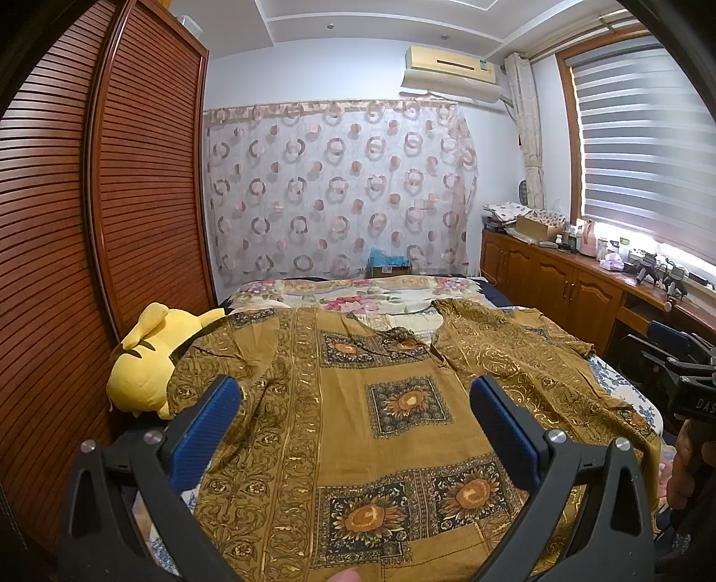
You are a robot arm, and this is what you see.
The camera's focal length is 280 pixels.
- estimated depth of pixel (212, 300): 4.3 ft
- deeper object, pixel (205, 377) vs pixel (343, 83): Pixel (343, 83)
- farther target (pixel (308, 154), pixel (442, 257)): Pixel (442, 257)
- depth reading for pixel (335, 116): 6.0 ft
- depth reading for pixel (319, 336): 1.4 ft
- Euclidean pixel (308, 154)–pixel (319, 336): 6.3 ft
